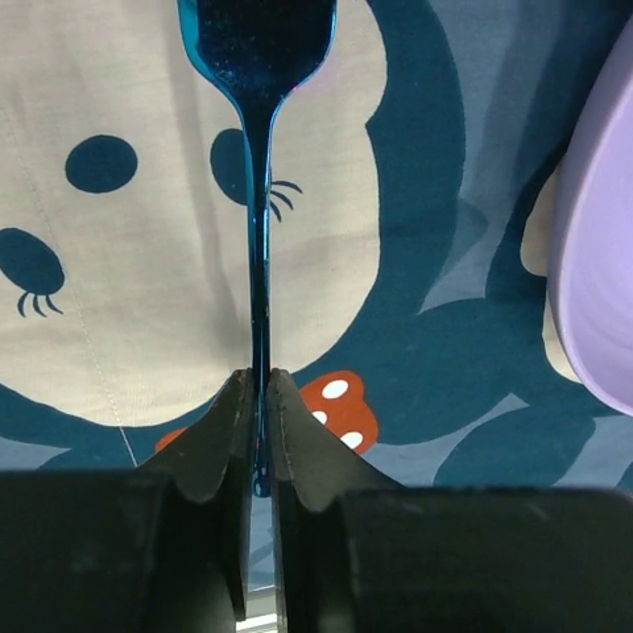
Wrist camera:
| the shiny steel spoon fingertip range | 88 millimeters |
